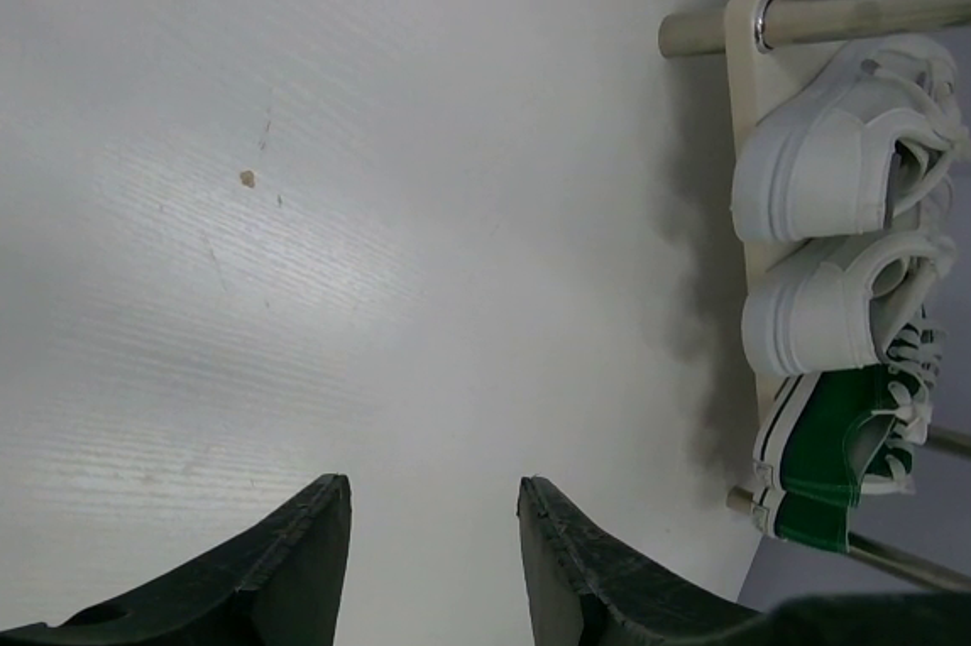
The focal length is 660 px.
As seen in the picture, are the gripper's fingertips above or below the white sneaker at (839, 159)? below
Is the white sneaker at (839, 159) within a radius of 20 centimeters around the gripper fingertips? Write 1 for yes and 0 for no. 0
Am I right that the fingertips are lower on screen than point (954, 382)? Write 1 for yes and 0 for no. 1
